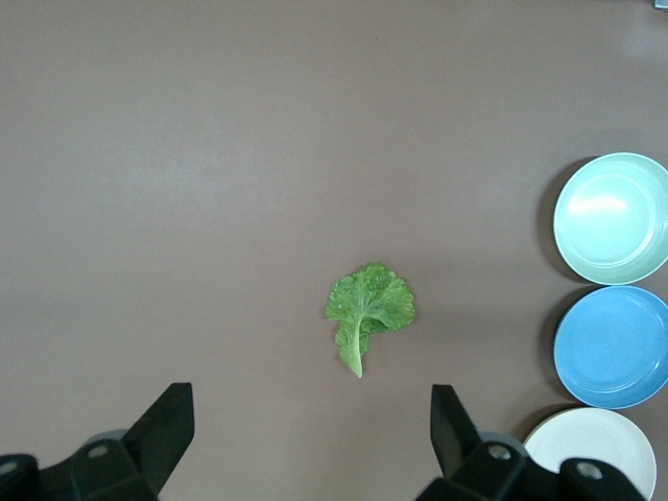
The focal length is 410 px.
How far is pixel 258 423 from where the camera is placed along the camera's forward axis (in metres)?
0.64

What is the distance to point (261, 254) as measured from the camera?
617 millimetres

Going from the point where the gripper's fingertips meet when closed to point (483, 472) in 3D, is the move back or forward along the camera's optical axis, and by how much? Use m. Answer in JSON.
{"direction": "back", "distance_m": 0.066}

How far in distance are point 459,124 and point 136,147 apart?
0.48 m

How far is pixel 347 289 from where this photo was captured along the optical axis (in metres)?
0.62

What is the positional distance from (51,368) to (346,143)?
574mm

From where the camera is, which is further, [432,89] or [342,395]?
[342,395]

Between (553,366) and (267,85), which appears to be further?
(553,366)

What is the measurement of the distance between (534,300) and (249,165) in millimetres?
489

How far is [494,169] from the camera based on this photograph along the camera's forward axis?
2.018 feet

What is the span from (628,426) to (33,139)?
3.337 feet

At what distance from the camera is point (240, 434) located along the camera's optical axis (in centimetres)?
64.4

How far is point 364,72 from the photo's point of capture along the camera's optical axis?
0.59 meters

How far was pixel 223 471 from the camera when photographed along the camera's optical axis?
0.65 metres

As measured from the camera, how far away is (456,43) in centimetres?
59.6

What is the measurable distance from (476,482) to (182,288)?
59.0cm

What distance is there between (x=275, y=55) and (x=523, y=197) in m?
0.43

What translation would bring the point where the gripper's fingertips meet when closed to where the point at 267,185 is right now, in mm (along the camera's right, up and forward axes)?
(-94, 167, 443)

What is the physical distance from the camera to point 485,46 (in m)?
0.60

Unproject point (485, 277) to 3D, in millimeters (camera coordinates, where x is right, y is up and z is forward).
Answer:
(232, -35, 631)

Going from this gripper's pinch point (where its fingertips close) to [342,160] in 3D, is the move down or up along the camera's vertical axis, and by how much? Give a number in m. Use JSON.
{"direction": "up", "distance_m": 0.204}

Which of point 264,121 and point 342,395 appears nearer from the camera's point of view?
point 264,121

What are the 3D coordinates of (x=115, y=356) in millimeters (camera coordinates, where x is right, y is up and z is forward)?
(-346, -158, 626)

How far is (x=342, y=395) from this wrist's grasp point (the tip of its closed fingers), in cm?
50.5

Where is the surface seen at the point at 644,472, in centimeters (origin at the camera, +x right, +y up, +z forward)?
(49.8, -35.3, 65.3)
